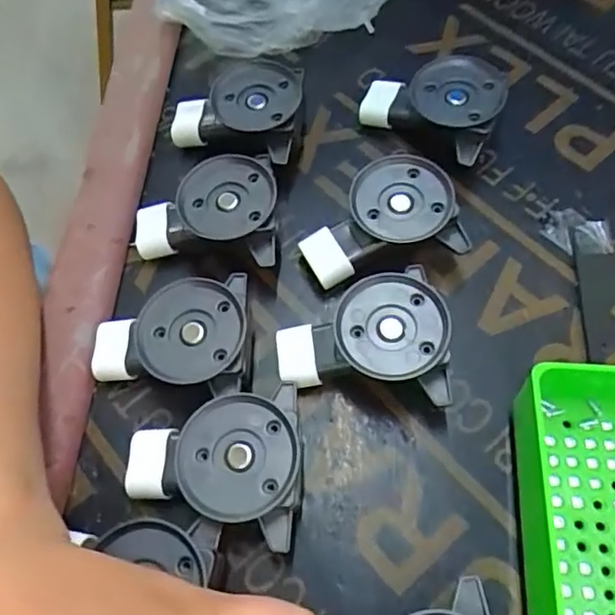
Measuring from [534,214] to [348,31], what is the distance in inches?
5.83

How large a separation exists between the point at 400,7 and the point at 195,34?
0.118m

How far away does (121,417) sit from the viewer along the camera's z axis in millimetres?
232

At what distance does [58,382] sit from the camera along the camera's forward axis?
0.231 m

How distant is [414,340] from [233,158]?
0.369 feet

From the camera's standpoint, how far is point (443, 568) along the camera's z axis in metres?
0.202

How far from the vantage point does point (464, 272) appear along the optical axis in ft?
0.841

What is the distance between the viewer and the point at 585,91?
30.3 cm

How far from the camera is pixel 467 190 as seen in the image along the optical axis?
10.45 inches

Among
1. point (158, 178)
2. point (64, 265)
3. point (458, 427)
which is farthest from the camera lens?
point (158, 178)

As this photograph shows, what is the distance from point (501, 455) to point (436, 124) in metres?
0.145

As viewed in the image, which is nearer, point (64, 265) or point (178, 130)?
point (64, 265)

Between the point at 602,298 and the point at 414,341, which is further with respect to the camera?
the point at 602,298

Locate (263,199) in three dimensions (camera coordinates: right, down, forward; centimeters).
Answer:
(-1.9, -4.6, 24.3)

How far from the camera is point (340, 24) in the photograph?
1.010ft

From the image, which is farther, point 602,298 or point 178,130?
point 178,130

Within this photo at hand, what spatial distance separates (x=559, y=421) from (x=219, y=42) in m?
0.244

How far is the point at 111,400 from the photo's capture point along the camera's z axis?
235 mm

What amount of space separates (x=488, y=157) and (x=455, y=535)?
0.176 meters

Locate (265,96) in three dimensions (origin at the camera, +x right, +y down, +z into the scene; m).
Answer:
(-0.020, -0.100, 0.270)

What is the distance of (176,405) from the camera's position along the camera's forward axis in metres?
0.234

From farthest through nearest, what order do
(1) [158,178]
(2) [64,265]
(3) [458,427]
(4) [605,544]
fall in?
(1) [158,178]
(2) [64,265]
(3) [458,427]
(4) [605,544]

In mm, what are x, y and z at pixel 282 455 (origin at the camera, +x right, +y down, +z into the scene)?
(-9, 51, 198)
